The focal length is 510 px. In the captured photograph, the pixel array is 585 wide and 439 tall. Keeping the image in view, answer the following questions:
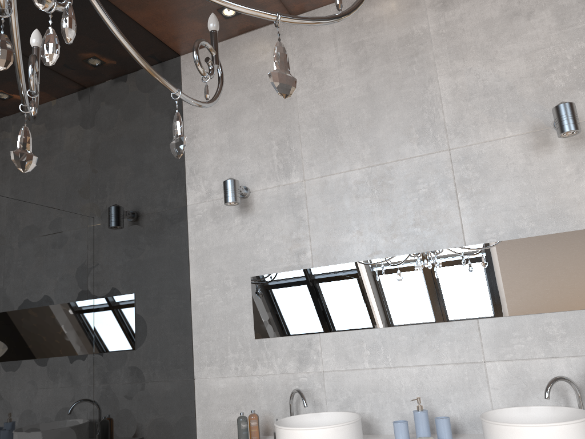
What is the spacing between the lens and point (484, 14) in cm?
284

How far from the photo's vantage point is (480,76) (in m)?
2.79

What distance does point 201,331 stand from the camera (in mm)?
3220

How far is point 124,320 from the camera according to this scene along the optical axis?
2.71 m

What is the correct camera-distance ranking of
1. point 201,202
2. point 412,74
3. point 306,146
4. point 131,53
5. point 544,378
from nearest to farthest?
point 131,53 < point 544,378 < point 412,74 < point 306,146 < point 201,202

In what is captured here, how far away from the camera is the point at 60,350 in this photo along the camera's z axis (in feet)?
7.56

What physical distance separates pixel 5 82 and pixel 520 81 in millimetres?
2540

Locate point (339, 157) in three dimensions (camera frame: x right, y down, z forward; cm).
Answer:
(28, -37, 304)

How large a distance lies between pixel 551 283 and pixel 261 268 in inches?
62.9

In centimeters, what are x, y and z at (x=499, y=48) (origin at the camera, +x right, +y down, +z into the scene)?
(113, -93, 278)

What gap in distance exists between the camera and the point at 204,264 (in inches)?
130

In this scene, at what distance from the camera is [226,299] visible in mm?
3190

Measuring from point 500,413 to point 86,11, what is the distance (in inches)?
119

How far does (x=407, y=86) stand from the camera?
2952 millimetres

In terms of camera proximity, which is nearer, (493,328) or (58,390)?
(58,390)

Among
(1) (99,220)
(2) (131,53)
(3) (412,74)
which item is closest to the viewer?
(2) (131,53)

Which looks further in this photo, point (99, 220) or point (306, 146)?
point (306, 146)

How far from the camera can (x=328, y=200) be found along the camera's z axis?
9.93 feet

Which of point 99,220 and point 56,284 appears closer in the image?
point 56,284

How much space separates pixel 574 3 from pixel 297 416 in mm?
2636

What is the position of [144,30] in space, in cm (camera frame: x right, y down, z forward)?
(-97, -125, 333)

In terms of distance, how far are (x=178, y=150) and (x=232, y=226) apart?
200 cm

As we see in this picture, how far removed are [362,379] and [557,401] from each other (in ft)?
3.11
